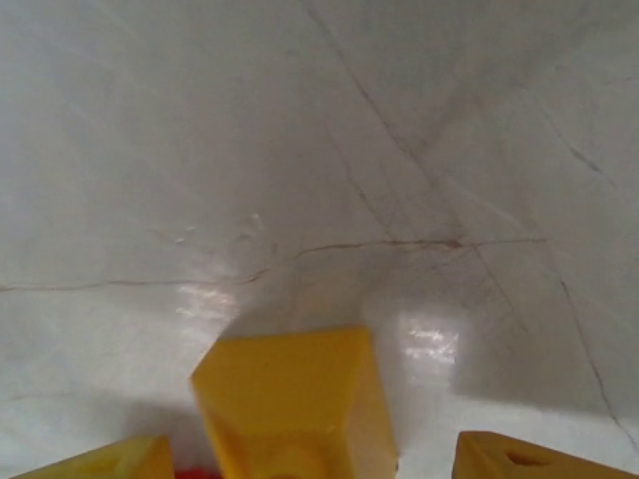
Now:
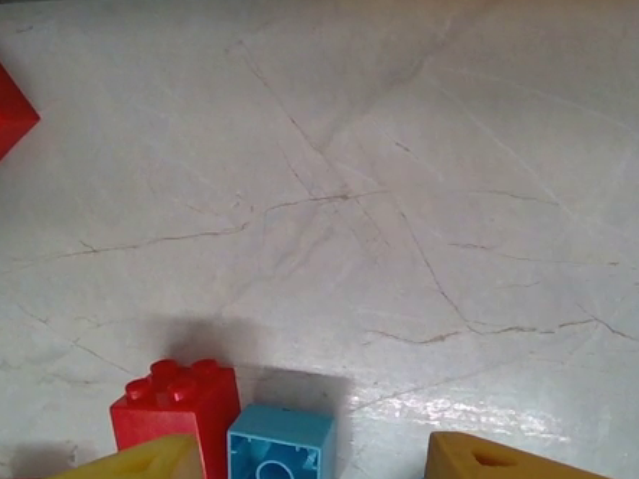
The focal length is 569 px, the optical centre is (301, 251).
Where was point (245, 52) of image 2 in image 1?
out of view
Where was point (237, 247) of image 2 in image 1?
[244, 308]
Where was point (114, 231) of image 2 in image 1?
[30, 262]
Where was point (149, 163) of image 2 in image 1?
[83, 153]
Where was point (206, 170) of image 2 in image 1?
[190, 174]
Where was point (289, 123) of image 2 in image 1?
[355, 96]
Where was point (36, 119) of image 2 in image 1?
out of view
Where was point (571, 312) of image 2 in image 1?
out of view
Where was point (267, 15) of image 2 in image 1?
out of view
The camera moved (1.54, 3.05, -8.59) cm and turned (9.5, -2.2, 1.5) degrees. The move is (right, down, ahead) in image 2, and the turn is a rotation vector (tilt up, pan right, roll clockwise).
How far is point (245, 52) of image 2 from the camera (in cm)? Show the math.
Same point in image 1: out of view, so can't triangulate
Depth by eye ≈ 17.6 cm
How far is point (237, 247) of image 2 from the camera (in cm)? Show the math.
Same point in image 1: (244, 308)
Lens distortion: small
Without the rotation = (244, 308) rotated by (-9.5, 2.2, -1.5) degrees = (267, 407)
Shift in y = 407 - 247 = 160 px
Pixels from centre = 407 - 251 = 156 px
Depth = (focal length · move down - pixels from centre · move ahead) / shift = (569 · 3.05 - 156 · (-8.59)) / 160 = (1735.45 - (-1340.04)) / 160 = 3075.49 / 160 = 19.2 cm
